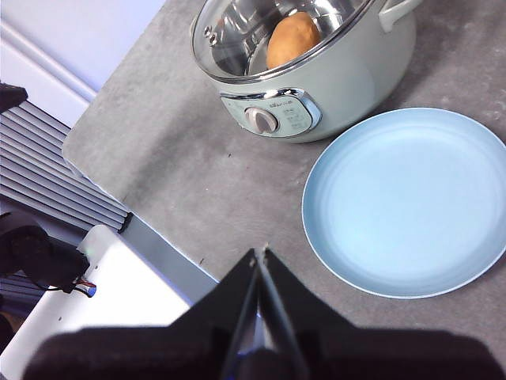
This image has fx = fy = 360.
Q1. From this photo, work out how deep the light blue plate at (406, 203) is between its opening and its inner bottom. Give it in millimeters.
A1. 19

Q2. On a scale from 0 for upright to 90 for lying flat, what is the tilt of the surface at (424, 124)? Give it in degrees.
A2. 45

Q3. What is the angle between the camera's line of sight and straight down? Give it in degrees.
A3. 41

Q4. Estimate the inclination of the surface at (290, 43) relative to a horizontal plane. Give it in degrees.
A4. 17

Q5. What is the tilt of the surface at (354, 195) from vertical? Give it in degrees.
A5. 90

